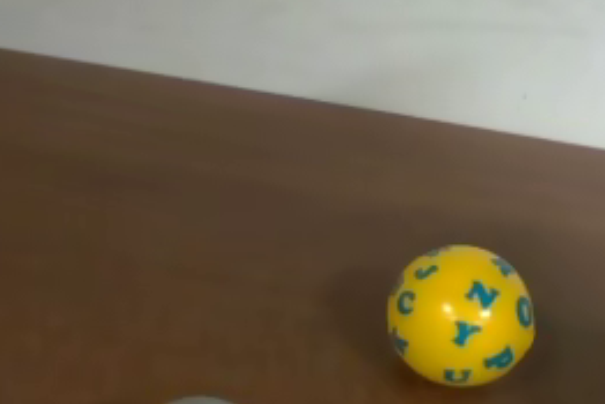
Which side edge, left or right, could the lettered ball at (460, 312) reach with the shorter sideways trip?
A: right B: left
A: right
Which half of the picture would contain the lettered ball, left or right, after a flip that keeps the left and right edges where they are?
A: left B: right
B: right
